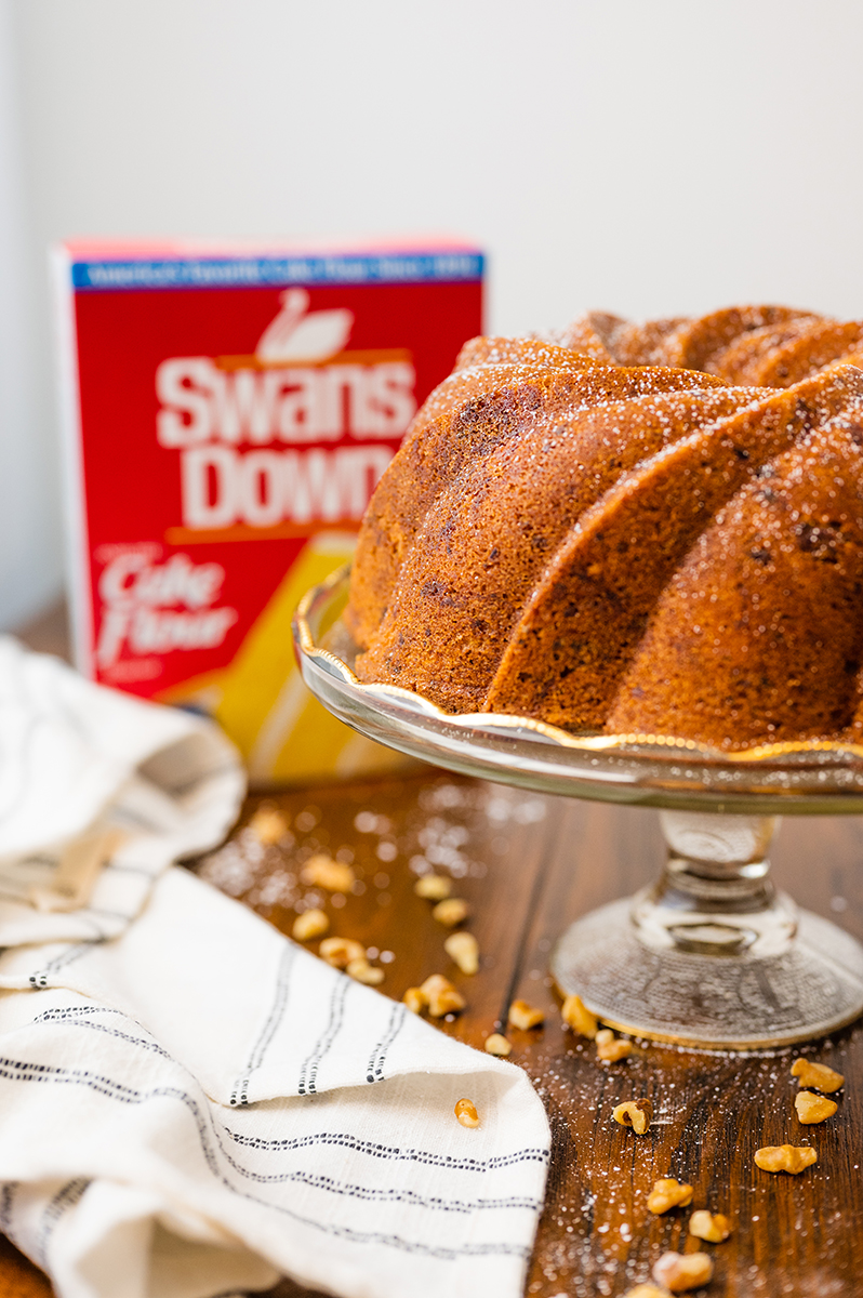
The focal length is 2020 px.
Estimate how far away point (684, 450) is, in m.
0.508
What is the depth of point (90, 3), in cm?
90.1
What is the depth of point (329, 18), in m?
0.904
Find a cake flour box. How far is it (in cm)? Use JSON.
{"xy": [238, 459], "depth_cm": 71.5}
